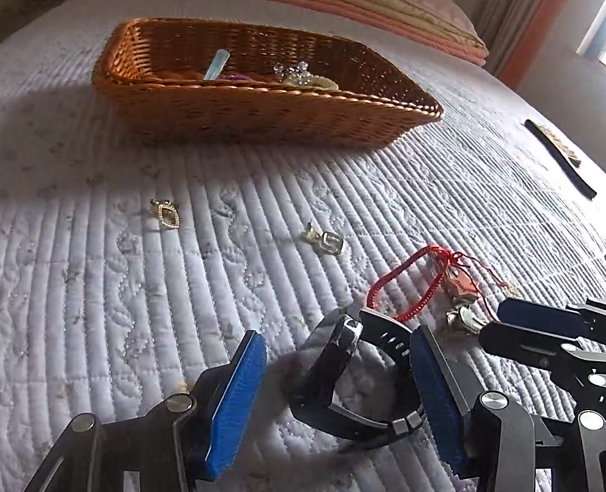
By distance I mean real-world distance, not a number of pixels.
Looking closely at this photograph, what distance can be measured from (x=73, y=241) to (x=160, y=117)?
3.78 inches

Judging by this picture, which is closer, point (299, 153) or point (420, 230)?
point (420, 230)

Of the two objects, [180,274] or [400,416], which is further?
[180,274]

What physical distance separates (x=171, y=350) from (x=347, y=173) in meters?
0.19

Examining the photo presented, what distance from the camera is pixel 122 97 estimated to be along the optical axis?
0.557ft

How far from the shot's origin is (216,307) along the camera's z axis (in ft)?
0.53

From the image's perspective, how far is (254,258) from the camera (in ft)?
0.62

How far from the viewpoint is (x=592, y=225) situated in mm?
410

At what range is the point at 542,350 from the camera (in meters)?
0.13

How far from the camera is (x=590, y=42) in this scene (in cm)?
118.5

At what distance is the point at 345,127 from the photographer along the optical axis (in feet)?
0.87

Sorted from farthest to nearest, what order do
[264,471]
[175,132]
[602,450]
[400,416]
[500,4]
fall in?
[500,4] → [175,132] → [400,416] → [264,471] → [602,450]

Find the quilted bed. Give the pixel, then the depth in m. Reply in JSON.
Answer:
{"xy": [61, 301], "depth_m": 0.137}

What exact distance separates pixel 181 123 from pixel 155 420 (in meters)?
0.20

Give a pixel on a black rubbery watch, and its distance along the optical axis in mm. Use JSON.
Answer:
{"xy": [356, 378], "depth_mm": 156}

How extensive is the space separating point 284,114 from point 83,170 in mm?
149

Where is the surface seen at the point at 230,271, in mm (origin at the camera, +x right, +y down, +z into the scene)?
(-39, 13, 180)

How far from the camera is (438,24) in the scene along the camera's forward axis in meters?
1.15

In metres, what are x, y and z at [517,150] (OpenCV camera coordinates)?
(0.376, -0.174, 0.506)
